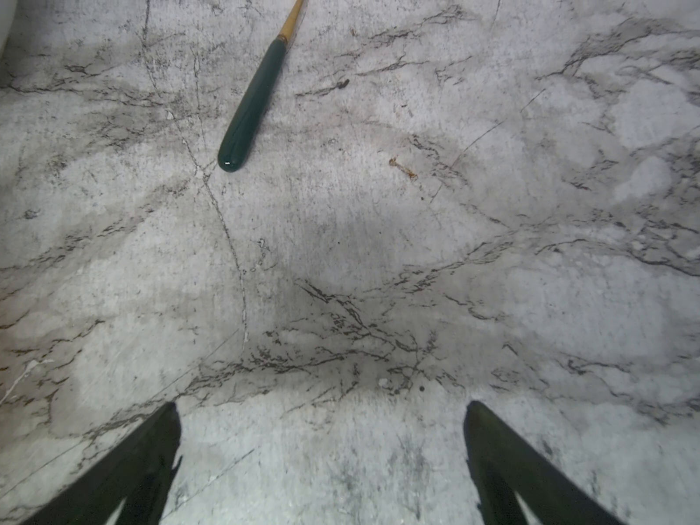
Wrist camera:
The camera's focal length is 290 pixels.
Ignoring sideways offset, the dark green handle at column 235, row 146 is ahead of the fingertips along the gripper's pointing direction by 11 cm.
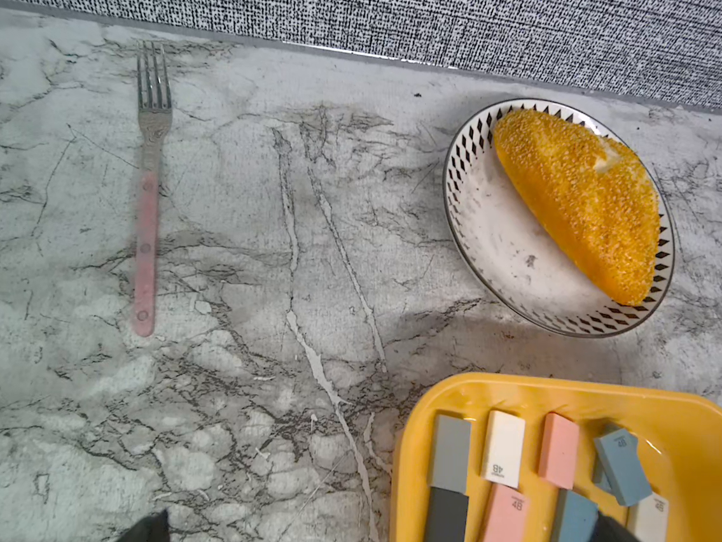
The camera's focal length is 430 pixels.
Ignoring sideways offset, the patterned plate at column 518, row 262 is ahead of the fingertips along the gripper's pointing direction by 26 cm.
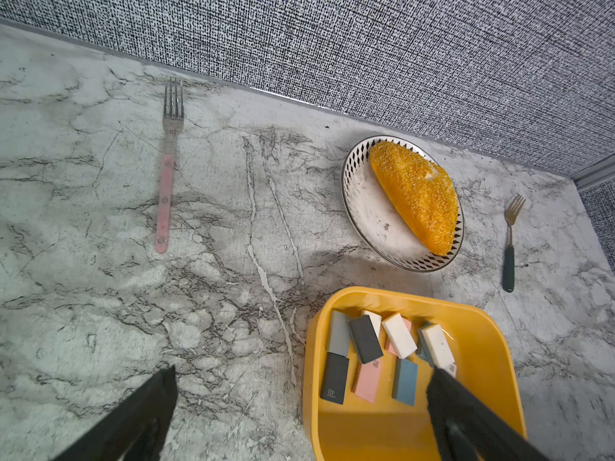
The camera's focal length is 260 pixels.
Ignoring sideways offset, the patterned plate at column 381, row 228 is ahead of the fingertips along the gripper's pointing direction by 27 cm.
